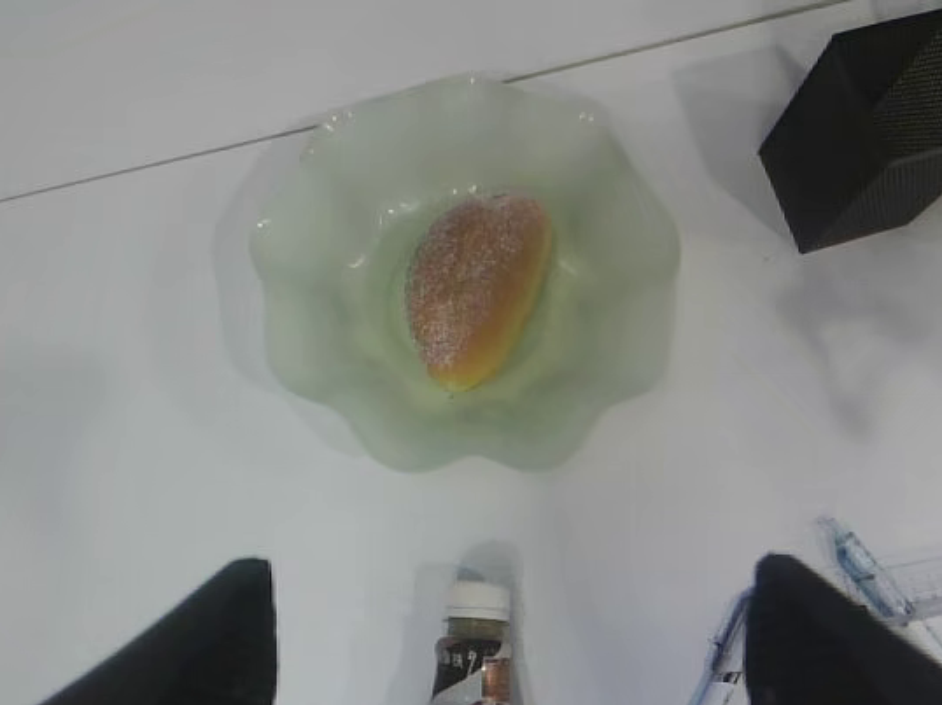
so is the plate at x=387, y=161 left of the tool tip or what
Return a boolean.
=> True
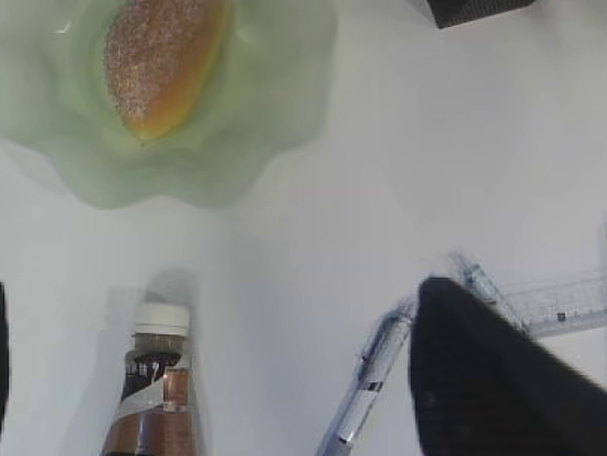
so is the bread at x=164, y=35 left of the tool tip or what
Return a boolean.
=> True
